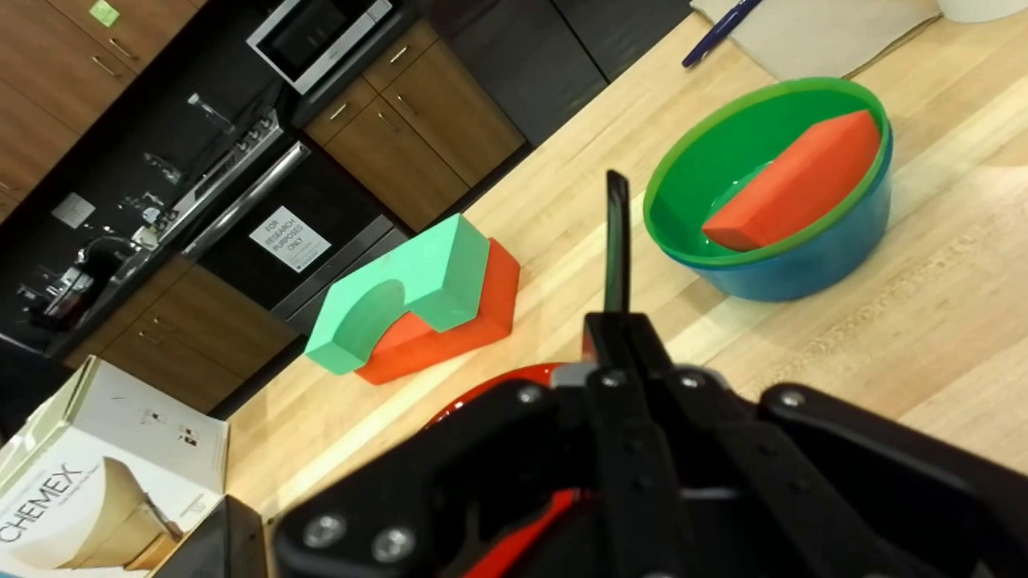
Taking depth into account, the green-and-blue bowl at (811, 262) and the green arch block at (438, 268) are 23.1 centimeters apart.
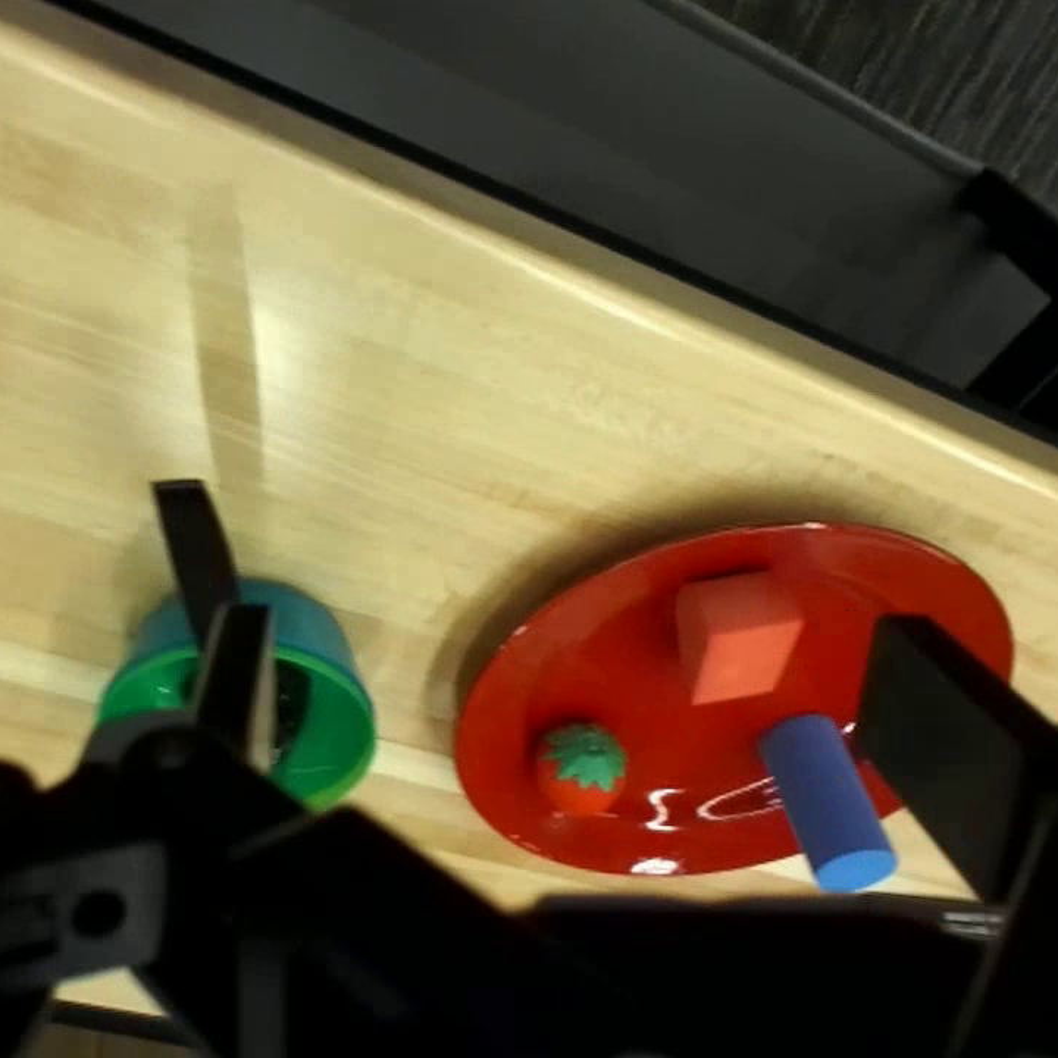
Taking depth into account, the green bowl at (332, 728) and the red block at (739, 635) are 17.7 centimeters apart.
